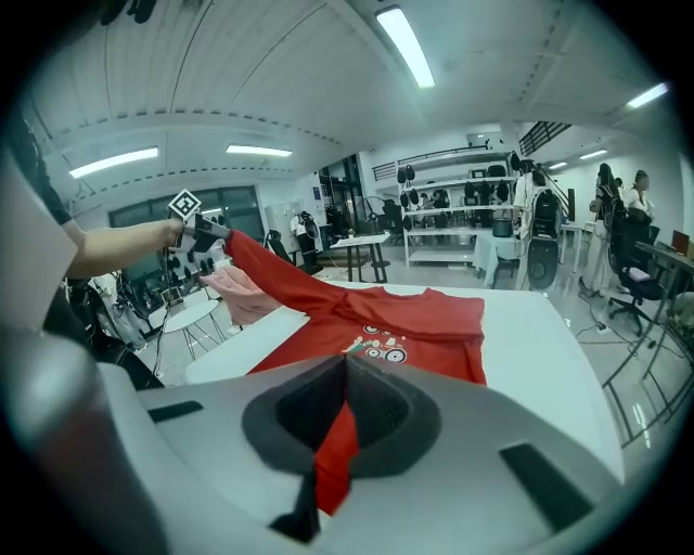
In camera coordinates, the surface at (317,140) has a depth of 2.693 metres.
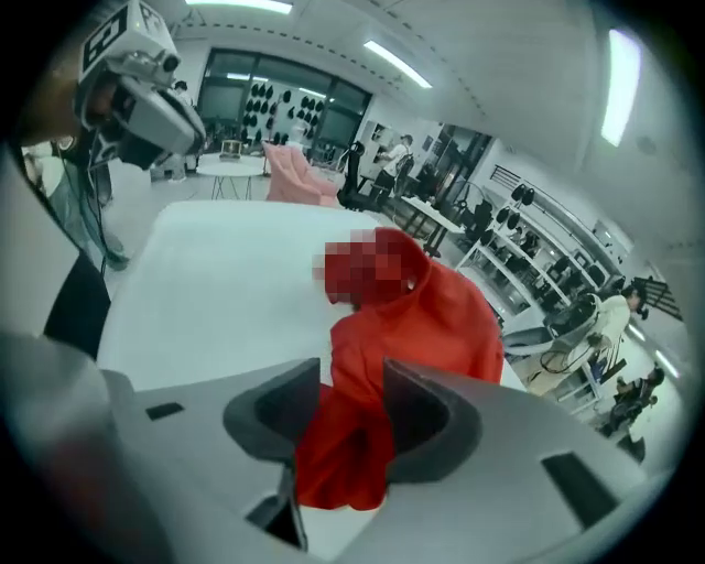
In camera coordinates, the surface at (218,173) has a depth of 0.773 metres.
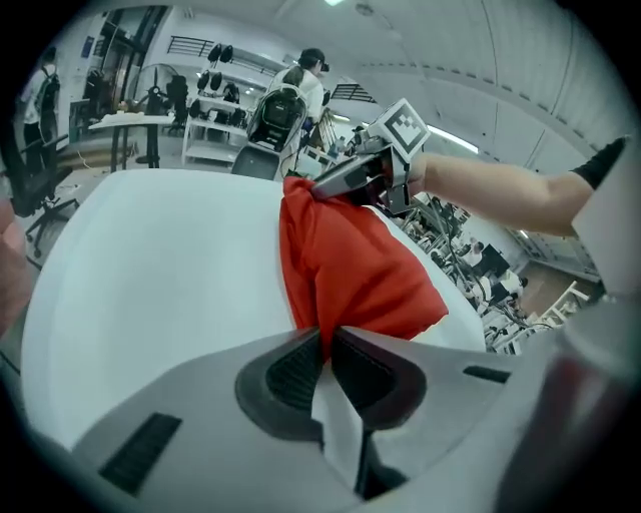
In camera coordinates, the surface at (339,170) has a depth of 0.186 metres.
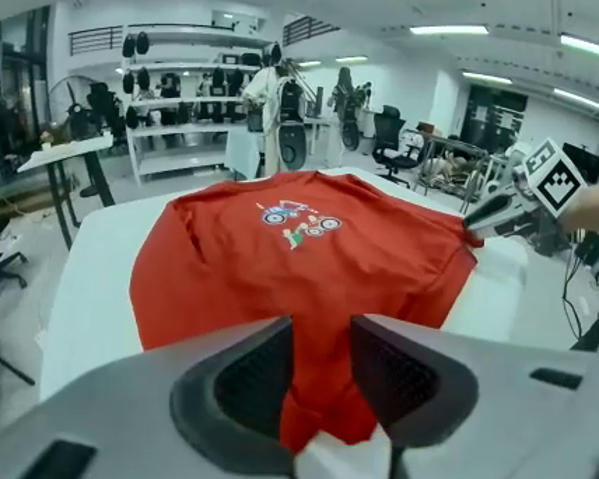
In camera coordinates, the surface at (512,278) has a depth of 0.270 metres.
